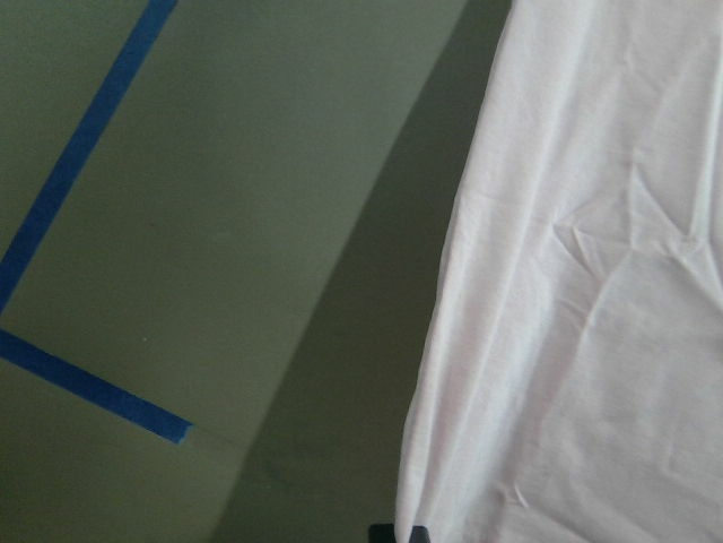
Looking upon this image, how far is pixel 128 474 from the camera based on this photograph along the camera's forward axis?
21.0 centimetres

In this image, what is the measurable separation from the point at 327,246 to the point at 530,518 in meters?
0.138

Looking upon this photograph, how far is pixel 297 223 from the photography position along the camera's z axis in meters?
0.218

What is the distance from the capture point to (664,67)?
229mm

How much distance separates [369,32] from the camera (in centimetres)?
22.3

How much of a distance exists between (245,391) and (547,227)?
0.141 meters

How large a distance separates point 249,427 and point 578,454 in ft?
0.442

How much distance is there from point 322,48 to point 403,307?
0.114 meters

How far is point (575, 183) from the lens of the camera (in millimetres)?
221

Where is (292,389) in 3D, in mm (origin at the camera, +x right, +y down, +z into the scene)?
(-29, 47, 215)

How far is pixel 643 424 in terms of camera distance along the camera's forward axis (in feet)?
0.714

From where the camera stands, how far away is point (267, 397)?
214mm

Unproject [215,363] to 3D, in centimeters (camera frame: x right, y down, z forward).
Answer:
(-6.0, 3.6, 21.4)

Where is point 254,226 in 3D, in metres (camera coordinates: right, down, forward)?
(-0.044, -0.020, 0.217)

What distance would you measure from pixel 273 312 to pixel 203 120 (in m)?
0.085

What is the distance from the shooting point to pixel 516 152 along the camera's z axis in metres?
0.212

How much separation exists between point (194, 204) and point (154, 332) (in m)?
0.054

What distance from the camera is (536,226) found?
21.5 centimetres
